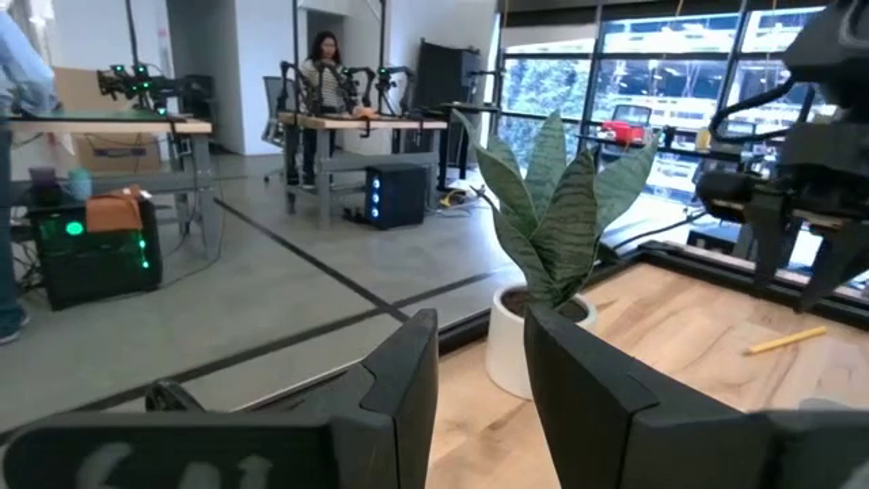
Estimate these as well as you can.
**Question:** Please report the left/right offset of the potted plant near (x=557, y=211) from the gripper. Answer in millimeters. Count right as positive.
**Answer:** 76

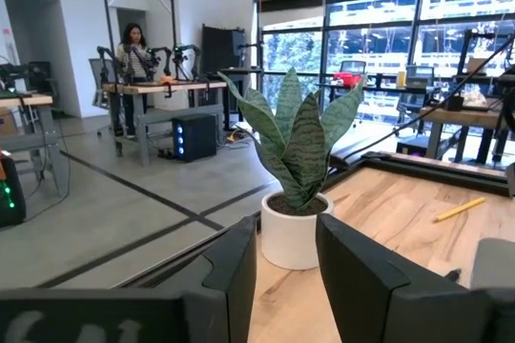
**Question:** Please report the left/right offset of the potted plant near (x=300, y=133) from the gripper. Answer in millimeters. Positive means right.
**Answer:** 36

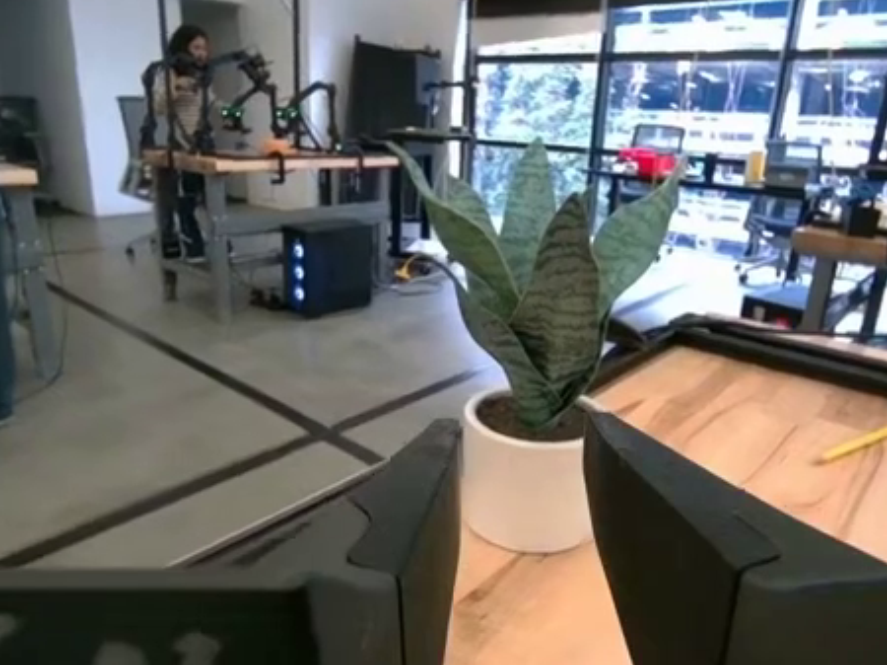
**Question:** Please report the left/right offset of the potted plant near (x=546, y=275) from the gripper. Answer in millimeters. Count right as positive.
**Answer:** 33

